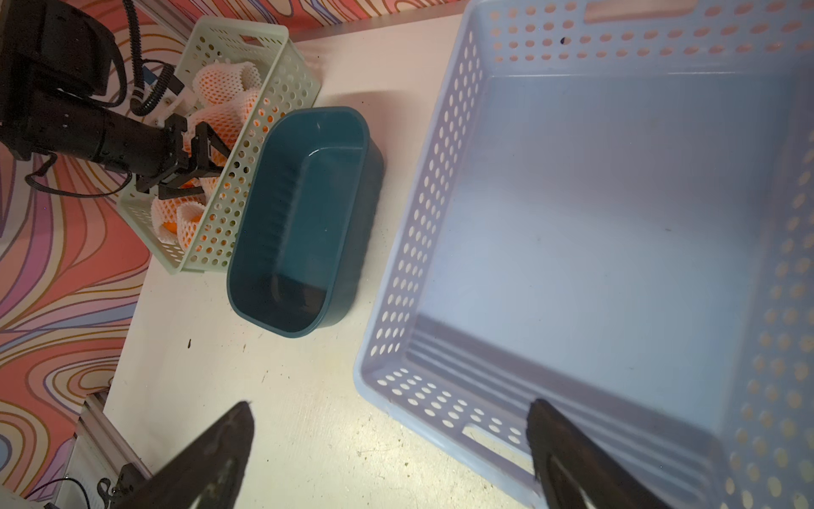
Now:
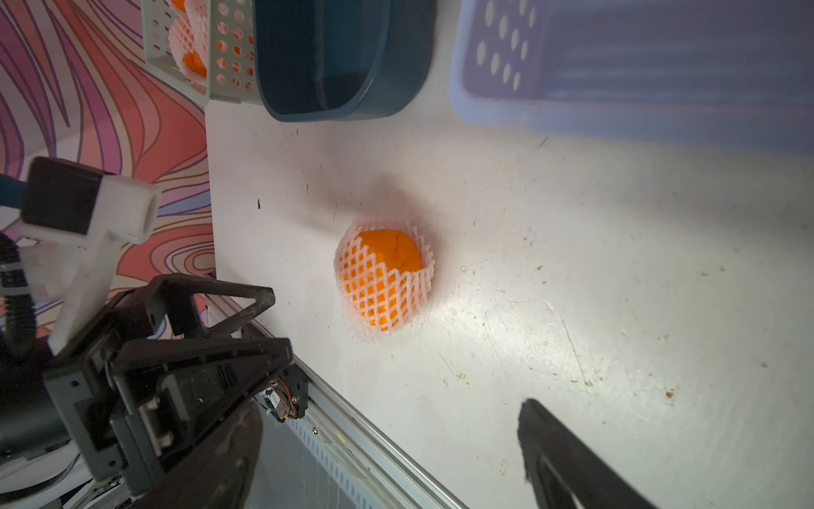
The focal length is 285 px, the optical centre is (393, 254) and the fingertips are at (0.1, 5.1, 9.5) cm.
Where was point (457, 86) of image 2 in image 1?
[358, 372]
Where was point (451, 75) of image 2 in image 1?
[355, 365]
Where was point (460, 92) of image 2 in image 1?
[359, 376]
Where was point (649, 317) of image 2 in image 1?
out of view
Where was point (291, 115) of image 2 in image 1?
[249, 317]
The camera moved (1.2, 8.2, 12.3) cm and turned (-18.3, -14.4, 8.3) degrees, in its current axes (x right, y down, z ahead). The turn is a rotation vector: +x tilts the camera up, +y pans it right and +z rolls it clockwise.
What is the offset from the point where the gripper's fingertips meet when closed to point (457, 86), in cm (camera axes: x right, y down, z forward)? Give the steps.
Same point in image 1: (358, 372)
Lens distortion: small, but non-square pixels can throw off triangulation
Depth by eye ~ 12.8 cm
Right of the camera ~ 2.9 cm
Down from the camera ~ -7.0 cm
From the fingertips = (right, down, depth) - fingertips = (2.9, -7.0, 12.8) - (0.1, 5.1, 9.5) = (2.8, -12.1, 3.3) cm
Between the fingers? no
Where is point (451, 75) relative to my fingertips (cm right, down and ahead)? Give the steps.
Same point in image 1: (355, 365)
Lens distortion: small, but non-square pixels can throw off triangulation
Depth by eye ~ 12.8 cm
Right of the camera ~ 2.6 cm
Down from the camera ~ -7.5 cm
From the fingertips = (right, down, depth) - fingertips = (2.6, -7.5, 12.8) - (0.1, 5.1, 9.5) = (2.5, -12.6, 3.3) cm
Between the fingers? no
